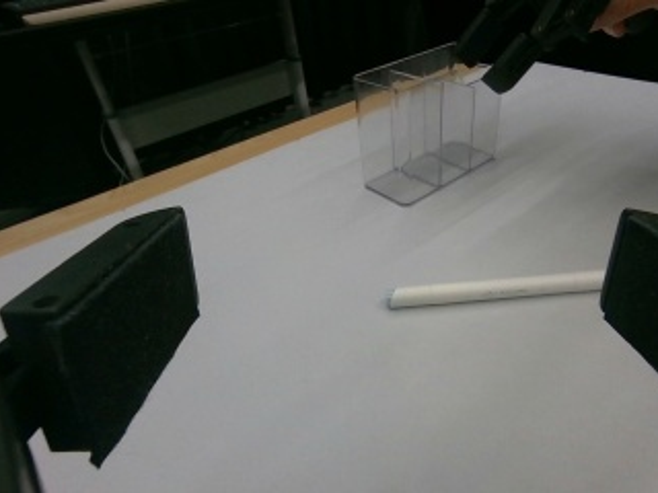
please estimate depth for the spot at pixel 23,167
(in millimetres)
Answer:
1753 millimetres
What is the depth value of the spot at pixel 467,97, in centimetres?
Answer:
35.0 centimetres
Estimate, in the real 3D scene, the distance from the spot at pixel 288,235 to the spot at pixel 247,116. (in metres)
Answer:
2.158 metres
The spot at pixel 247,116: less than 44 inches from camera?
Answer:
no
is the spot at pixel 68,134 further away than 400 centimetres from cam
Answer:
no
